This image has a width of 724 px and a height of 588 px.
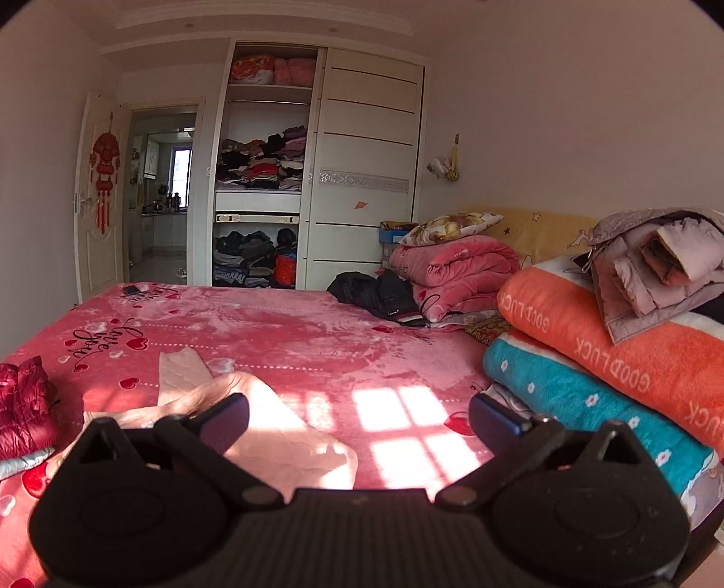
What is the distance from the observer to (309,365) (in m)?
0.874

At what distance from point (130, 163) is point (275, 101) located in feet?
5.008

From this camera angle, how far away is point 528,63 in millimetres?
1186

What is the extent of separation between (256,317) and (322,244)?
1436 millimetres

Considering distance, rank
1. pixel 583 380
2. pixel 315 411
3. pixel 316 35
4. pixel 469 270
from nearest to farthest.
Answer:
pixel 583 380 < pixel 315 411 < pixel 469 270 < pixel 316 35

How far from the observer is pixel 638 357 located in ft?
1.303

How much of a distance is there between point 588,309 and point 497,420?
58.0cm

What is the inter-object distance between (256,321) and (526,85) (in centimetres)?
167.1

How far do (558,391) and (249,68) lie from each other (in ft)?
9.329

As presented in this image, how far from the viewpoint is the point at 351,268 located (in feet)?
8.651

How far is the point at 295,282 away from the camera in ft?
8.456

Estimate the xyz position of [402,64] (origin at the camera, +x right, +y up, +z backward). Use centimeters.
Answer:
(33.1, 207.6, -220.5)

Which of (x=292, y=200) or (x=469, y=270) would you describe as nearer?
(x=469, y=270)

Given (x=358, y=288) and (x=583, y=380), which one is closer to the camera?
(x=583, y=380)

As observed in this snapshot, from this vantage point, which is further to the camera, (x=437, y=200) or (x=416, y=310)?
(x=437, y=200)

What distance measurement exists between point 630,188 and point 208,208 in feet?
8.254

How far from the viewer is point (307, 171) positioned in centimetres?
235.2

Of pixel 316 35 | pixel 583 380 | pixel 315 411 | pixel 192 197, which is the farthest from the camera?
pixel 192 197

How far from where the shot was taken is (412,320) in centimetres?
126.2

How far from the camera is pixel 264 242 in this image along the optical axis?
2.633m

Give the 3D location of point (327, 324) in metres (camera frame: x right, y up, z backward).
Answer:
(-0.124, -0.029, -1.232)

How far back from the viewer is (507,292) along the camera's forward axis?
2.482ft

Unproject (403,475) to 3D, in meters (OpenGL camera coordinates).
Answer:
(0.072, -0.274, -0.534)
